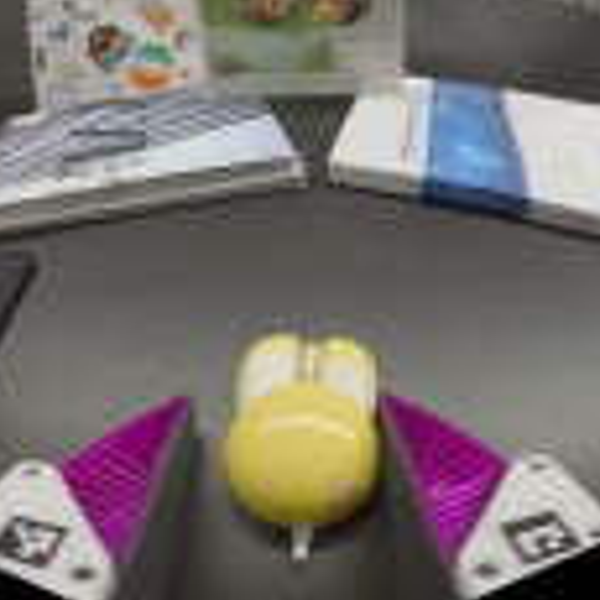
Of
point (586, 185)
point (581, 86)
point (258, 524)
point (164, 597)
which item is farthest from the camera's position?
point (581, 86)

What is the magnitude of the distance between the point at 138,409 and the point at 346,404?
0.11 metres

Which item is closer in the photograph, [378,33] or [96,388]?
[96,388]

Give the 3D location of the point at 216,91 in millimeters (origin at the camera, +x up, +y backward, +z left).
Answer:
(221, -445, 88)

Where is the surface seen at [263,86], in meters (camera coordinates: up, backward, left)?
(0.223, -0.441, 0.037)

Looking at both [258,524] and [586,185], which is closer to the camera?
[258,524]

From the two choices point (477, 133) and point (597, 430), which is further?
point (477, 133)

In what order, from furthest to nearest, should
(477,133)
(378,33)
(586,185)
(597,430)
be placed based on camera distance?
(378,33) > (477,133) > (586,185) > (597,430)

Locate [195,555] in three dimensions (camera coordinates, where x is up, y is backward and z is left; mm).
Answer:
(-105, -159, 39)

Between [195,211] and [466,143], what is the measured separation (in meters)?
0.23

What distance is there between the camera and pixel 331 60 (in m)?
0.42

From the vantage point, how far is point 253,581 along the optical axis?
15.3cm

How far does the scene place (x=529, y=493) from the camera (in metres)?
0.09

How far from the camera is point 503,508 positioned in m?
0.09

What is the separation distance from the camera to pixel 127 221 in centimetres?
31.0

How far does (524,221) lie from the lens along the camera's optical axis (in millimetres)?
318

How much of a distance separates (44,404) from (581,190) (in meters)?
0.40

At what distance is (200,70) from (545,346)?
17.68 inches

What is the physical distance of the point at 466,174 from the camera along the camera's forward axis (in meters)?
0.32

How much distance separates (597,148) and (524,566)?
42.7 cm

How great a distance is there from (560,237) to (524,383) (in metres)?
0.15

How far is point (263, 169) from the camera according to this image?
1.074 ft

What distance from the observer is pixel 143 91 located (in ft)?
1.52
